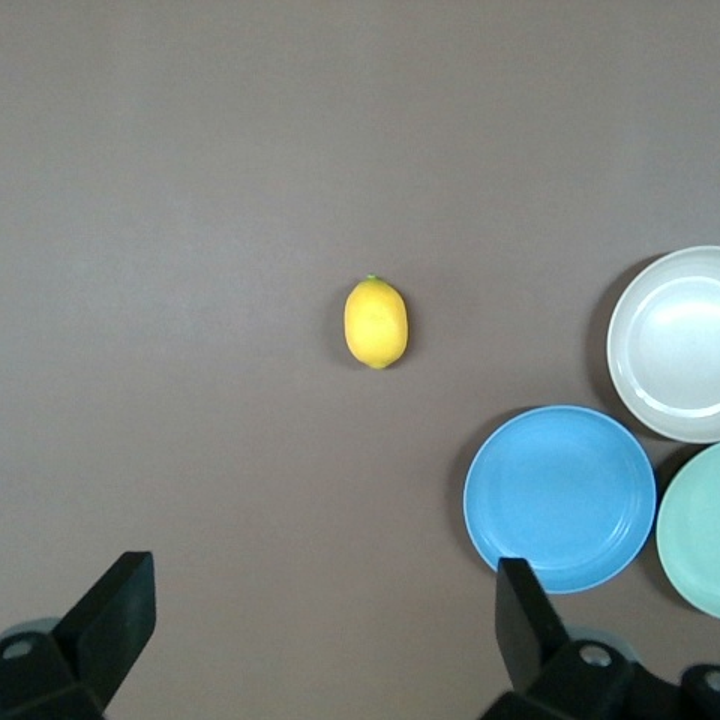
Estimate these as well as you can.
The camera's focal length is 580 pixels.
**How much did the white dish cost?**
Can't tell from the photo.

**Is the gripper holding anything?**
No, nothing is held between the gripper's open fingers.

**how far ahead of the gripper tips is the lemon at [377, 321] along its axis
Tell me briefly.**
38.9 centimetres from the fingertips.

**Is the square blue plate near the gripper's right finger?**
The blue plate near the right finger is round, not square.

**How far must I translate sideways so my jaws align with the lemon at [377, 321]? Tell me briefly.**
Maybe 2.3 centimetres right.

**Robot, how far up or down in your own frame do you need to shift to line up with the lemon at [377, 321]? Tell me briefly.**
Approximately 7.0 centimetres up.

